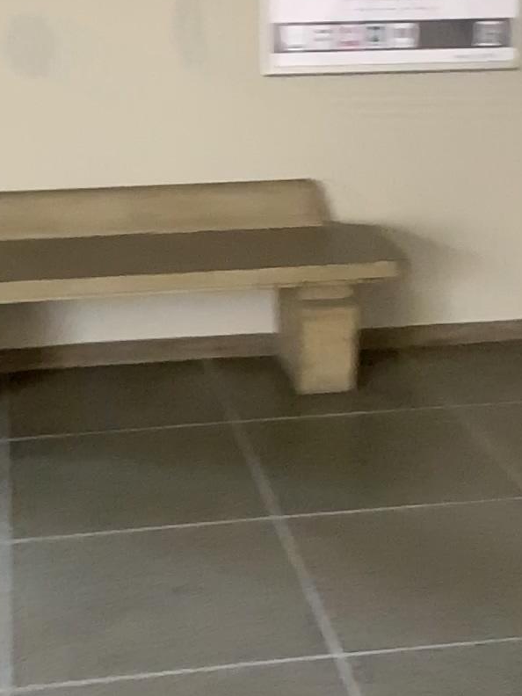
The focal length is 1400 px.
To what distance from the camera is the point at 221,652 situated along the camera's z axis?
9.79ft

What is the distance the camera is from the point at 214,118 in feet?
15.2

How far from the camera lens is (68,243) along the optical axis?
14.0ft

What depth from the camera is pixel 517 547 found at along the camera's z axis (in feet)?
11.3

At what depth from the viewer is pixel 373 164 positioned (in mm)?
4777

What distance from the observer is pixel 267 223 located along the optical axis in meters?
4.45

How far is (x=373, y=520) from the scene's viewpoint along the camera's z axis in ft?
11.8
